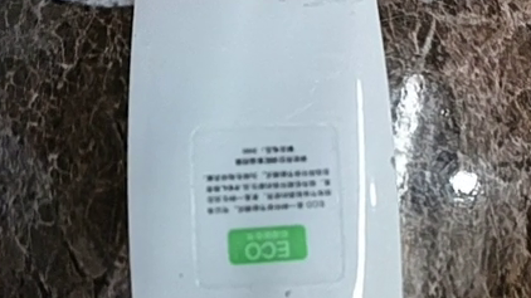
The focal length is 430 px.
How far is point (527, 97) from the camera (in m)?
0.110
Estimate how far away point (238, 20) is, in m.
0.084
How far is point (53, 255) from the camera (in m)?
0.093
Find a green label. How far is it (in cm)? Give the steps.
Pixel: (276, 244)
Edges: (229, 247), (306, 242)
Span in pixels = √((306 - 229)² + (247 - 242)²) = 77 px
Real span ≈ 1.5 cm
Distance from the camera = focal length × real span / span in pixels = 430 × 1.5 / 77 = 8.4 cm
